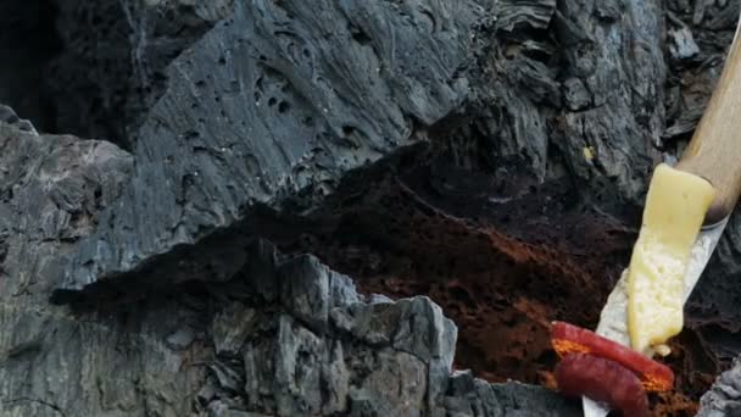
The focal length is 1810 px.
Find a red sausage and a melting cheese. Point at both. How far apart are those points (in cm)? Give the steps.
Red sausage: at (612, 352), depth ≈ 60.4 cm
Melting cheese: at (664, 254), depth ≈ 62.0 cm
Gap across the image ≈ 3.8 cm
Depth gap = 62.0 - 60.4 = 1.6 cm
Total distance = √(gap across the image² + depth gap²) = √(3.8² + 1.6²) = 4.1 cm
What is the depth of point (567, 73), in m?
0.67
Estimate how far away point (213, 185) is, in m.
0.61
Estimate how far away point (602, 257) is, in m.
0.70
